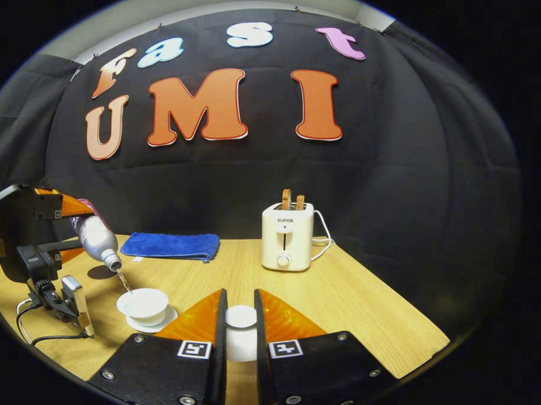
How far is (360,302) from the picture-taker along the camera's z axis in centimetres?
26.9

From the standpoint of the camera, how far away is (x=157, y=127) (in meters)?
0.52

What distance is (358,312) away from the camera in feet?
0.79

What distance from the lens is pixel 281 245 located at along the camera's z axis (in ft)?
1.36

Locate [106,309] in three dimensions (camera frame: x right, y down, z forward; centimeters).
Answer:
(-28.2, 22.3, 18.5)

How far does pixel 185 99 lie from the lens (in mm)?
503

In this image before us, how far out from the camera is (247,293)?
329mm

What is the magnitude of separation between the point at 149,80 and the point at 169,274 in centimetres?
78.7

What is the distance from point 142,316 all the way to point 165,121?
2.102 ft

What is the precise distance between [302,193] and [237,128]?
0.31 m

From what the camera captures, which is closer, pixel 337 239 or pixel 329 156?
pixel 329 156

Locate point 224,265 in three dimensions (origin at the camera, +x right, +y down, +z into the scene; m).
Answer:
(-0.117, 0.190, 0.464)

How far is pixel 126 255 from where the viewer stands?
441 mm

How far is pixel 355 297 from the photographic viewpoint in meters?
0.29

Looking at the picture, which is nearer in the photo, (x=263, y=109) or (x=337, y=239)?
(x=263, y=109)

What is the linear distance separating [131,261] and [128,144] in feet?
1.59

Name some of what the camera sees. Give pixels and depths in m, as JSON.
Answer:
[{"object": "lid", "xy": [241, 315], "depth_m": 0.106}]
